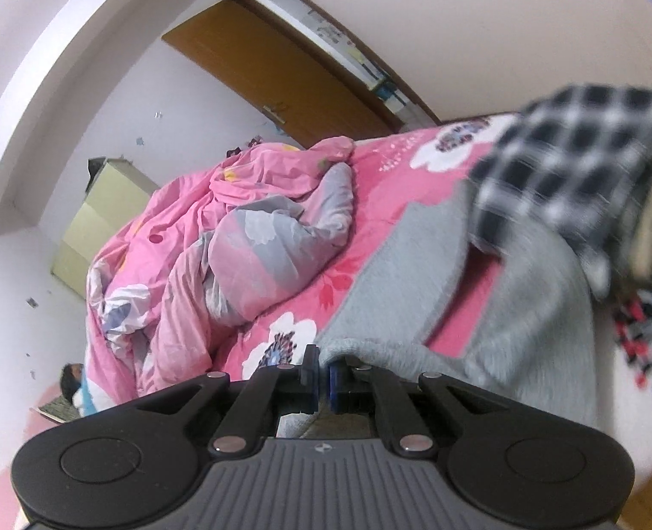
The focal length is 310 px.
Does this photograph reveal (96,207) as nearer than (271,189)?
No

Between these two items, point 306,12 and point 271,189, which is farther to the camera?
point 306,12

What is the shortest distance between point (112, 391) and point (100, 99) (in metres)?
2.441

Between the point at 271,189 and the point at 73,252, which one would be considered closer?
the point at 271,189

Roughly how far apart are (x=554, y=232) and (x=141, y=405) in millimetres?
252

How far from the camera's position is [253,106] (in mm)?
2091

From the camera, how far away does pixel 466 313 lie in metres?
0.307

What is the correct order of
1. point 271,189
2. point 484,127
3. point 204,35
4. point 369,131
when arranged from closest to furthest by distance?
point 484,127 < point 271,189 < point 204,35 < point 369,131

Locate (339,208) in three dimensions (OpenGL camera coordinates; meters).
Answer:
(0.031, 0.129, -0.719)

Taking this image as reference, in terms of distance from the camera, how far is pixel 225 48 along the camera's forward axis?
1.909m

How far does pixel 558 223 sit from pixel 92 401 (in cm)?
125.3

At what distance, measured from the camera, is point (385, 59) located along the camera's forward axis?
1676 mm

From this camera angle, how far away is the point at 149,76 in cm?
198.2

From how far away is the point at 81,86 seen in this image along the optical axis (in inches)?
70.31

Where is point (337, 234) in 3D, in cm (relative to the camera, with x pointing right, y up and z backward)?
(2.3, 6.2, -64.7)

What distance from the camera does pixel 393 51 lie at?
5.051ft

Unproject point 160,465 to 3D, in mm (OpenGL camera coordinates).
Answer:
(-30, -36, -43)

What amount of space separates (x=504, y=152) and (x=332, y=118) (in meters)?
2.301

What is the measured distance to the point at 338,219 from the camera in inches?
26.76

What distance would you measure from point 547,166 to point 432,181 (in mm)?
304

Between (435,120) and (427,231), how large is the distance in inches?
75.58

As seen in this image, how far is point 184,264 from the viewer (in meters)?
0.782

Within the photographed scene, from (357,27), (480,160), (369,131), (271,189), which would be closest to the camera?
(480,160)
